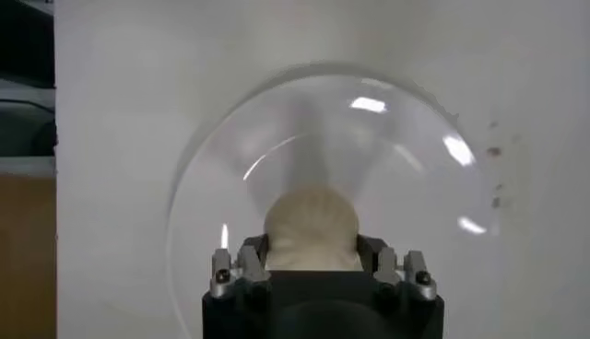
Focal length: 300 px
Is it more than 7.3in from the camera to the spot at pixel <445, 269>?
Yes.
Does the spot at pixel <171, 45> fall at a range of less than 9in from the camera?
No.
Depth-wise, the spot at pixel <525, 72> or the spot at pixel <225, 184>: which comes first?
Closer: the spot at pixel <225, 184>
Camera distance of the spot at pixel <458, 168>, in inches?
12.1in, roughly.
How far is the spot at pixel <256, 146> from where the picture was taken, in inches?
The camera is 11.2in from the spot at pixel <256, 146>.
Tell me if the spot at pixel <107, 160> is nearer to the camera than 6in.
No.
